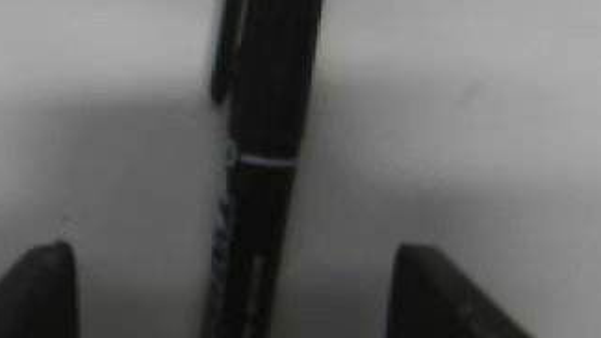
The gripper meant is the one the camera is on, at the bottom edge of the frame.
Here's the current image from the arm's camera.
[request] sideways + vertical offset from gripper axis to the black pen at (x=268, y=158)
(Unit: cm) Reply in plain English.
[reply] Just 0.5 cm to the right and 1.6 cm up.
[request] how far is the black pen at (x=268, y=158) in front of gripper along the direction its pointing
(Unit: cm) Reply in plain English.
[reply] 1.9 cm ahead.
